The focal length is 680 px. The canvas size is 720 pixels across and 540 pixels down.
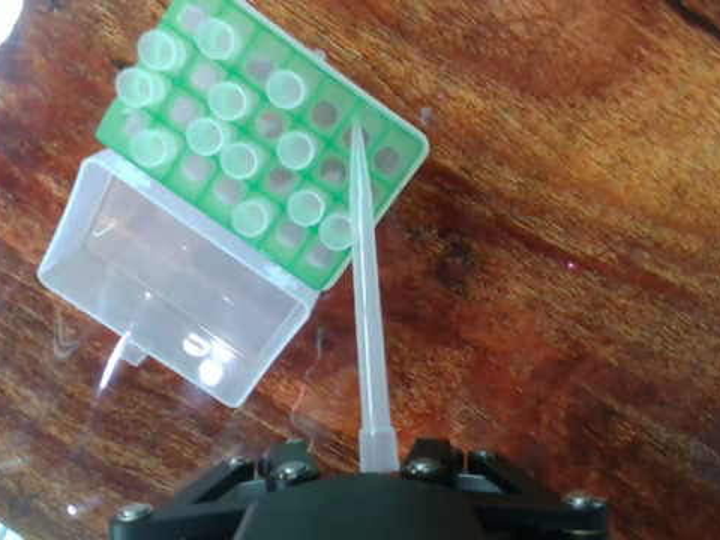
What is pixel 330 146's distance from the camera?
29.1cm

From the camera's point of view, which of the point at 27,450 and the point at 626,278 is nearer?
the point at 626,278

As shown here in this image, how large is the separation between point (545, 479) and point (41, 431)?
35.4cm

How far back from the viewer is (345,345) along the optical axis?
1.495 feet

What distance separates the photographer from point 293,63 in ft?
0.925

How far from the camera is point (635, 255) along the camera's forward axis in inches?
16.89

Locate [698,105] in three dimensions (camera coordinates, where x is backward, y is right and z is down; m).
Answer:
(-0.405, 0.203, -0.099)

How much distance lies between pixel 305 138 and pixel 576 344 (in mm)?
255

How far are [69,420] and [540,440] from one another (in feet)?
1.072

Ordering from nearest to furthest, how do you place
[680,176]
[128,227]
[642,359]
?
[128,227], [680,176], [642,359]

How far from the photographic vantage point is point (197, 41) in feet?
0.917

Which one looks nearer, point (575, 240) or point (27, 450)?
point (575, 240)

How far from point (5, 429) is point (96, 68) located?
0.856ft

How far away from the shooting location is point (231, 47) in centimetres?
28.0

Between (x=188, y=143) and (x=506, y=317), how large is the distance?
0.245m

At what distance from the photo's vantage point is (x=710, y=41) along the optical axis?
39.6 centimetres

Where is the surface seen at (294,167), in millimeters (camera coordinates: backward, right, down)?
(-284, -27, -43)

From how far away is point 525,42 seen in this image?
0.403m

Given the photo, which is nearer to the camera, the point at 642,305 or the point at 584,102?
the point at 584,102

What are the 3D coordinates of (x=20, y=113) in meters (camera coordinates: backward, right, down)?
(-0.431, -0.214, -0.099)

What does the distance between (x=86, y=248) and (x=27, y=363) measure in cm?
13.7

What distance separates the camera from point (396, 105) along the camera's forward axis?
1.366 ft

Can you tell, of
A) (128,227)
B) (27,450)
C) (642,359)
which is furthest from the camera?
(27,450)
